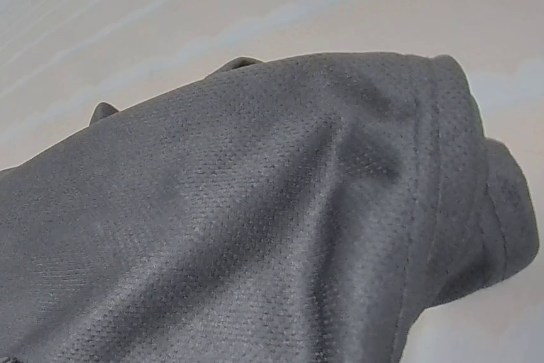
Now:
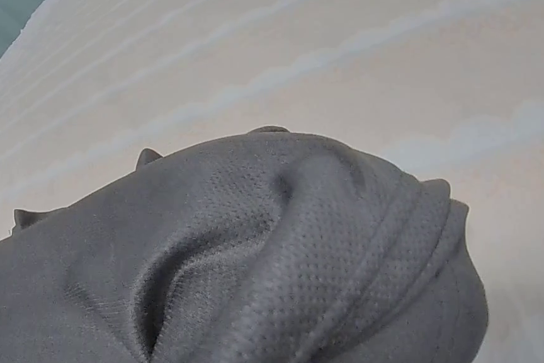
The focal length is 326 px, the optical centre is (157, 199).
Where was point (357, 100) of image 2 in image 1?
[339, 48]
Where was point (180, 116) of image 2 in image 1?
[142, 70]
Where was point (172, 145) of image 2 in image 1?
[132, 98]
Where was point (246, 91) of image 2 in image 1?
[215, 40]
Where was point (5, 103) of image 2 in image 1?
out of view
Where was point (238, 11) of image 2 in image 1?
out of view
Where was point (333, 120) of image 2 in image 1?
hidden
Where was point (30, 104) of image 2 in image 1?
out of view
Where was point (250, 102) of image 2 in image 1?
[219, 52]
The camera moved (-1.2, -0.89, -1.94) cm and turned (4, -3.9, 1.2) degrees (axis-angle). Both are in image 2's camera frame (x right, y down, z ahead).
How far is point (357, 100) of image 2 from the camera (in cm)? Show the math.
Match in image 1: (339, 48)
Lens distortion: too large to triangulate
Estimated depth ≈ 13.1 cm
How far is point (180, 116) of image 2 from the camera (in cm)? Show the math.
Match in image 1: (142, 70)
Lens distortion: too large to triangulate
Estimated depth ≈ 20.6 cm
